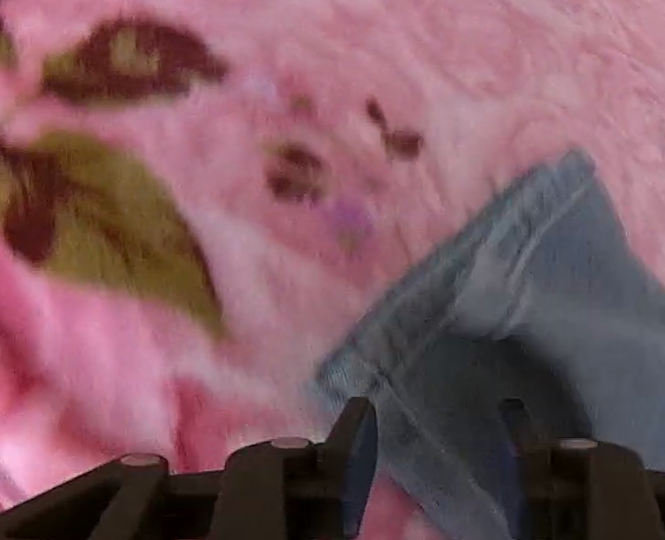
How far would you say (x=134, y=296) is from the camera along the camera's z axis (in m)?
0.191

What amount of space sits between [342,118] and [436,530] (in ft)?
0.519

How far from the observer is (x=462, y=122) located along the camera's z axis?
0.980ft

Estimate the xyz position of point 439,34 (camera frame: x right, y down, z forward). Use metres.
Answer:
(0.050, -0.115, 0.321)

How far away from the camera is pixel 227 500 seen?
87 millimetres

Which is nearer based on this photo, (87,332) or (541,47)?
(87,332)

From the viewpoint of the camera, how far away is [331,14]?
29.2 cm

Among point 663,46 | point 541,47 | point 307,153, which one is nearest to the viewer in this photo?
point 307,153

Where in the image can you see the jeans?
[546,306]

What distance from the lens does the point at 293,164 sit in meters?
0.242

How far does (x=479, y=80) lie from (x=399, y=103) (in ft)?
0.195

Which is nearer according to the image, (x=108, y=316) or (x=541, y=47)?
(x=108, y=316)

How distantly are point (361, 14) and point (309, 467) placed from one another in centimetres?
24.6

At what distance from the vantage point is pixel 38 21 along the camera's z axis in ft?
0.703

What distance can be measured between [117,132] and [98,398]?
0.280 ft

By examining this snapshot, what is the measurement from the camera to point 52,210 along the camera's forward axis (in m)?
0.191

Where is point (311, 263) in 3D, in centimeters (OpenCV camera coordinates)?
(-0.7, -0.2, 22.4)

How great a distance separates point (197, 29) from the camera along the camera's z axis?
250mm
